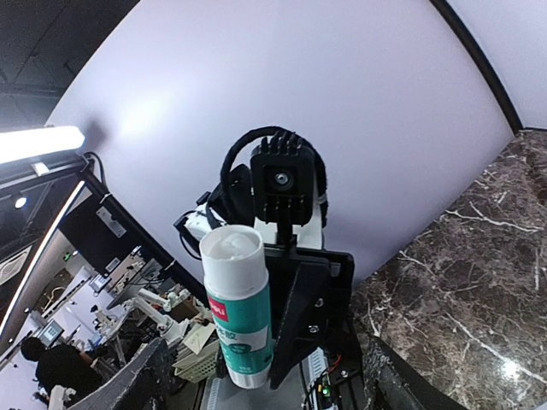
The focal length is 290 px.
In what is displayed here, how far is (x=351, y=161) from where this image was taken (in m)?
0.677

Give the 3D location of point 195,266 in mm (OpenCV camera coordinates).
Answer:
(-190, 164, 767)

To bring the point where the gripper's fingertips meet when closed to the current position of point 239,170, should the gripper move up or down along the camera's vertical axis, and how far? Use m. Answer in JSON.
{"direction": "up", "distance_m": 0.085}

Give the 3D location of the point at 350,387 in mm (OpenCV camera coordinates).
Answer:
(160, 342, 463)

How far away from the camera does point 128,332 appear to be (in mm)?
3301

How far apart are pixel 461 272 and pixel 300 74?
0.549 metres

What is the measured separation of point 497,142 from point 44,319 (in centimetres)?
401.1

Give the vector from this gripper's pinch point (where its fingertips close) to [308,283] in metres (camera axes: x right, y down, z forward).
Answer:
(0.026, -0.006, 0.077)

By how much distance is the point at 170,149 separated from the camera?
2.240ft

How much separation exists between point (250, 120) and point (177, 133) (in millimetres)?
181

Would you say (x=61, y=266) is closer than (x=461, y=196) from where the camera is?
No

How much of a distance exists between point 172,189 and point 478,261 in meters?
0.709

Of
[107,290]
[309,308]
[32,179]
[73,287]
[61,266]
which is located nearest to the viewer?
[309,308]

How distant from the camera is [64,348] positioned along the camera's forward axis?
192.8 cm

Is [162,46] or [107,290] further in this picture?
[107,290]

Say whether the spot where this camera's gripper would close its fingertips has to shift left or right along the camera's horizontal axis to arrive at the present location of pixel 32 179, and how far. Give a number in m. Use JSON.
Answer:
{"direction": "left", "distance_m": 0.475}

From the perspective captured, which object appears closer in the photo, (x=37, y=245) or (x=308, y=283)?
(x=308, y=283)

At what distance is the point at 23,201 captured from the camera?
9.960 ft

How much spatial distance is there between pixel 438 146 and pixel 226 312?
74.3 cm

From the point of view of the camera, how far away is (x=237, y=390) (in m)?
0.693

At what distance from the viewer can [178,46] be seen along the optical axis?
24.15 inches

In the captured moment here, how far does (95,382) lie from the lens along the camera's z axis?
193.8 centimetres

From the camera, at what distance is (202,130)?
0.669 metres

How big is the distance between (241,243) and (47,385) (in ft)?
8.611

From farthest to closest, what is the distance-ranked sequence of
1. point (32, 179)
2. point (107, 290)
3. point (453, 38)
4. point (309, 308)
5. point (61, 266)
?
point (61, 266) > point (107, 290) > point (453, 38) > point (32, 179) > point (309, 308)

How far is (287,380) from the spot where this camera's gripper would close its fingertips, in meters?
0.624

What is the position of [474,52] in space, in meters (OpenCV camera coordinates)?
(0.562, -0.411, 0.574)
